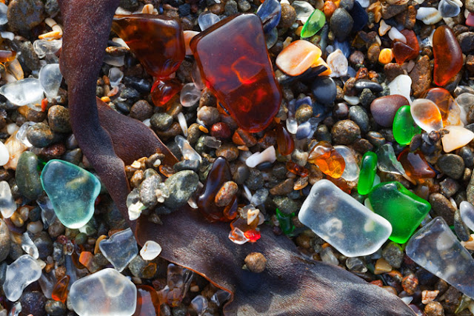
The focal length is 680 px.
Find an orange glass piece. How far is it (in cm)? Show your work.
Pixel: (239, 70)
Opposite edges: (220, 21), (263, 128)
Size in the image = sqrt((263 - 220)**2 + (128 - 21)**2) = 115 px
True size ~ 2.8 cm
Distance from the camera = focal length * true size / size in the image = 680 * 2.8 / 115 = 16.6 cm
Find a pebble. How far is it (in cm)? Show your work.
Pixel: (181, 188)
Opposite edges: (169, 207), (192, 171)
Size in the image = sqrt((192 - 169)**2 + (207 - 171)**2) = 43 px
True size ~ 1.0 cm
Distance from the camera = focal length * true size / size in the image = 680 * 1.0 / 43 = 15.8 cm
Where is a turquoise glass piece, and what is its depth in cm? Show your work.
Pixel: (70, 192)
Opposite edges: (53, 159), (86, 223)
Size in the image = sqrt((86 - 53)**2 + (223 - 159)**2) = 72 px
True size ~ 1.7 cm
Distance from the camera = focal length * true size / size in the image = 680 * 1.7 / 72 = 16.1 cm
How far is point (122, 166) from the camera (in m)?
0.167
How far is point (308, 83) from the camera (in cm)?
17.8
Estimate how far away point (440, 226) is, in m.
0.173
